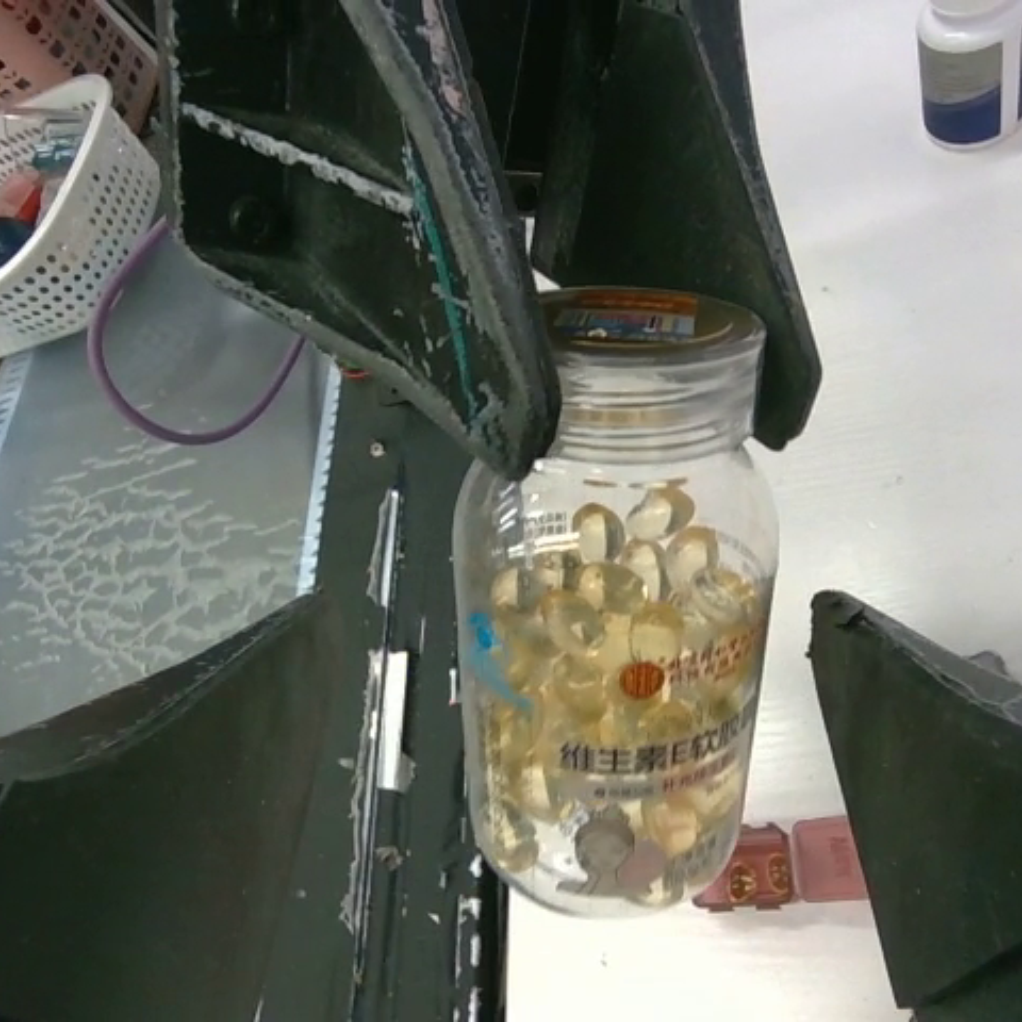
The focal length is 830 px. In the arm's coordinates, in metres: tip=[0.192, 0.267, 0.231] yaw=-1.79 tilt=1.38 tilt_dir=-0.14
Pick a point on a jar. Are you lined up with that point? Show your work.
Jar: at (612, 573)
Spot straight below the gripper: (575, 607)
Offset right in the image ≈ 0.018 m
Offset up in the image ≈ -0.008 m (as if seen from straight overhead; perspective puts the point's pixel above the landing spot)
Image right, in the arm's axes = (cos(yaw), sin(yaw)) = (cos(-1.79), sin(-1.79)) = (-0.217, -0.976)
Image up, in the arm's axes = (-sin(yaw), cos(yaw)) = (0.976, -0.217)
Move = offset right · image right + offset up · image up = 0.018 · (-0.217, -0.976) + (-0.008) · (0.976, -0.217) = (-0.012, -0.016) m
New position = tip + move = (0.192, 0.267) + (-0.012, -0.016) = (0.180, 0.251) m
Length of the move = √((-0.012)² + (-0.016)²) = 0.02000 m
Lined up (within 0.02 m)? 0.02000 ≥ 0.02, so no
